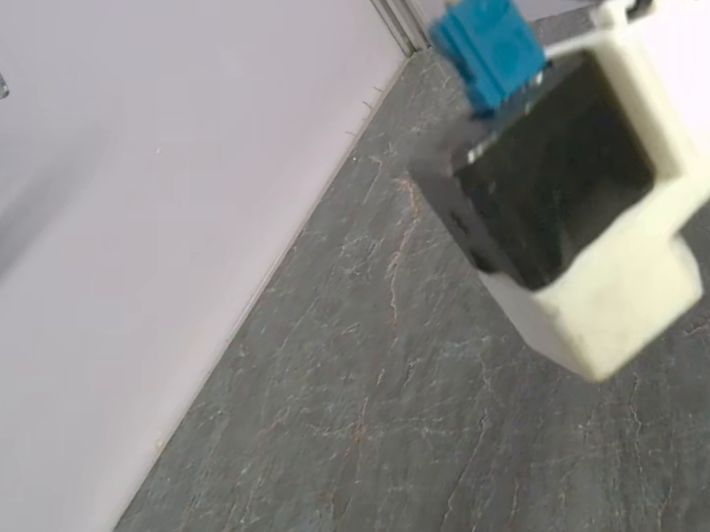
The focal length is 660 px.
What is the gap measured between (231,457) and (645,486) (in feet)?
1.072

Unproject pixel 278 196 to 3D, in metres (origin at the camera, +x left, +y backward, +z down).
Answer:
(0.069, -0.732, -0.067)

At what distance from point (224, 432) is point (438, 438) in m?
0.212

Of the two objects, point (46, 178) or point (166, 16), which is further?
point (166, 16)

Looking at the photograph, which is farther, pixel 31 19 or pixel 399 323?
pixel 31 19

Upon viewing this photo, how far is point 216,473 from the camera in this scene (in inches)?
21.06

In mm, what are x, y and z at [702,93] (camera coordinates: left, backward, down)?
(-61, -106, -29)

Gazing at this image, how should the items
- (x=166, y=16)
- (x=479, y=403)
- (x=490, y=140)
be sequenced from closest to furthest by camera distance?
(x=490, y=140) < (x=479, y=403) < (x=166, y=16)

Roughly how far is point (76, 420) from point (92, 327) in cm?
7.0

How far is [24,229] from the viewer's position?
584 millimetres

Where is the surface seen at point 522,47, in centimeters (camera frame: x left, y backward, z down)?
(-2.9, -10.8, -3.4)

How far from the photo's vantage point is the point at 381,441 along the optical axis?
0.446 meters

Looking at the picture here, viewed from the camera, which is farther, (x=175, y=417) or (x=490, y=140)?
(x=175, y=417)

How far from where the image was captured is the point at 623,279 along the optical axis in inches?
4.08

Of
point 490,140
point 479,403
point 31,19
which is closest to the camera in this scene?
point 490,140

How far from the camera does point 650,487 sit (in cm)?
30.5

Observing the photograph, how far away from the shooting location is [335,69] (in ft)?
2.601

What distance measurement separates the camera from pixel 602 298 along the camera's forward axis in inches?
4.08

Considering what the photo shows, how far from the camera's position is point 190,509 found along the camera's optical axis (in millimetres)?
527

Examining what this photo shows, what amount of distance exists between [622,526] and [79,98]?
1.727 ft

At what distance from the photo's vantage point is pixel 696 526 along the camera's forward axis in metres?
0.279

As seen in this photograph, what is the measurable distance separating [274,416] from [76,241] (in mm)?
216

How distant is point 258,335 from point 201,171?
161 mm
